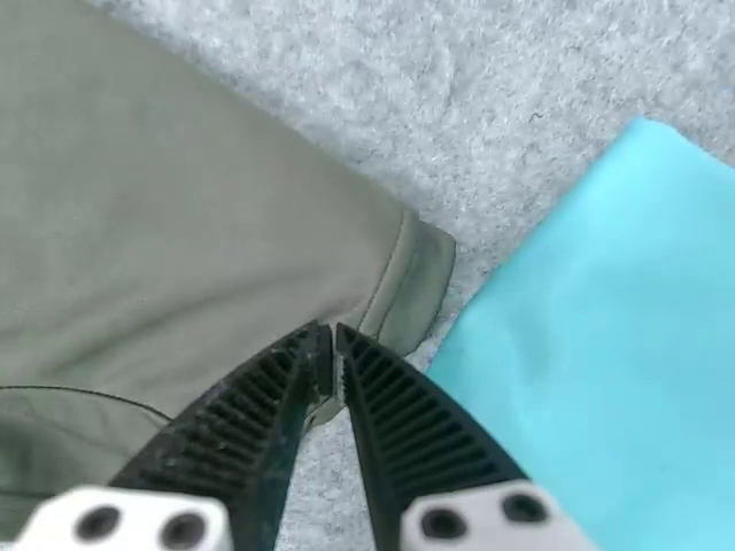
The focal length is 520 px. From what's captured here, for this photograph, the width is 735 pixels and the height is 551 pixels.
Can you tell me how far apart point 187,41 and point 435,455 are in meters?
0.142

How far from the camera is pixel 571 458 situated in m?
0.175

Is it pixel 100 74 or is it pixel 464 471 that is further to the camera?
pixel 100 74

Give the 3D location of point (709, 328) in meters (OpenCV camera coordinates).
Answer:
(0.108, 0.019, 0.162)

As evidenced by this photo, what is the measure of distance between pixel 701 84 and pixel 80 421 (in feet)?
0.818

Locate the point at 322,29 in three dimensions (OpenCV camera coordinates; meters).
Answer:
(-0.012, -0.074, 0.162)

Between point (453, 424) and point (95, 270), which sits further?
point (95, 270)

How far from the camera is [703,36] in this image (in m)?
0.166

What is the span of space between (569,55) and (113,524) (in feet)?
0.564

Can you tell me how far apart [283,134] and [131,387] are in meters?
0.107

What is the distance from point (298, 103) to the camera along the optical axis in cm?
17.0

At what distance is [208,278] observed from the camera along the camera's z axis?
0.577 feet

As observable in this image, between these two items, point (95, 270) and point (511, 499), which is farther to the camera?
point (95, 270)

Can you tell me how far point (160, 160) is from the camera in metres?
0.167

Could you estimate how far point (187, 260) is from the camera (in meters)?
0.175

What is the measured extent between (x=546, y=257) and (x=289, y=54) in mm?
103

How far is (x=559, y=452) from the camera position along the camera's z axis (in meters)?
0.174

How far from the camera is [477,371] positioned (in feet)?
0.550

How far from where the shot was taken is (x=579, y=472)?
0.178 meters

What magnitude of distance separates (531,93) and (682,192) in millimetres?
55

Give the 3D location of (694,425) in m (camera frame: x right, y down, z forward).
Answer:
(0.111, 0.052, 0.175)
